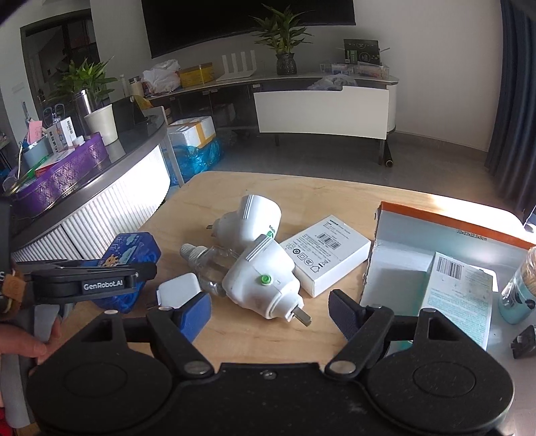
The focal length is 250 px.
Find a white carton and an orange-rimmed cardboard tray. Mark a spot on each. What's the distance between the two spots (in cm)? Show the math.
White carton: pixel (327, 255), depth ≈ 21.9 cm
Orange-rimmed cardboard tray: pixel (452, 225), depth ≈ 20.2 cm
Gap in the image plane ≈ 13.5 cm
Depth gap = 21.9 − 20.2 = 1.7 cm
Straight-line distance = √(gap in the image plane² + depth gap²) = √(13.5² + 1.7²) = 13.6 cm
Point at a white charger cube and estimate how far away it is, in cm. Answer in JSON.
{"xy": [179, 290], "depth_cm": 20.6}
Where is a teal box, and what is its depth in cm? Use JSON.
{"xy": [459, 292], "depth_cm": 15.6}
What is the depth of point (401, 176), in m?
1.04
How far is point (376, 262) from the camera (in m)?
0.23
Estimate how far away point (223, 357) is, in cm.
18.3
